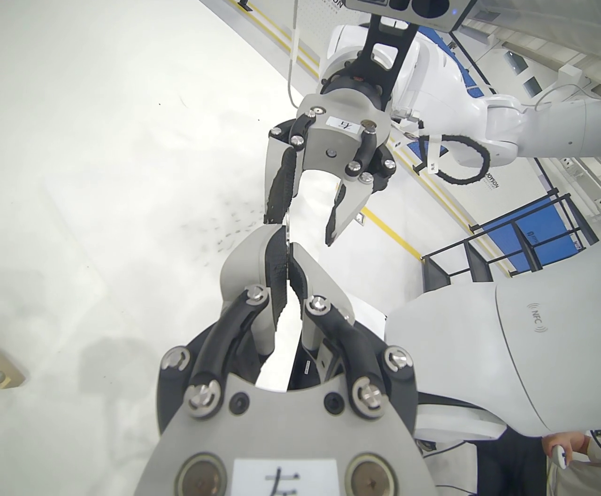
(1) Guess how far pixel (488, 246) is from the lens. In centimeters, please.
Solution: That's 354 cm.
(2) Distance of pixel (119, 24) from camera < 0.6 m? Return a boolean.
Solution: True
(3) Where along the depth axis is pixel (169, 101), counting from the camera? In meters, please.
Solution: Depth: 0.31 m.
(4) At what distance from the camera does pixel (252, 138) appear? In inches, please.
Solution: Somewhere near 15 in.
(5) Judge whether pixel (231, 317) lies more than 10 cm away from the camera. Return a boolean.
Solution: False
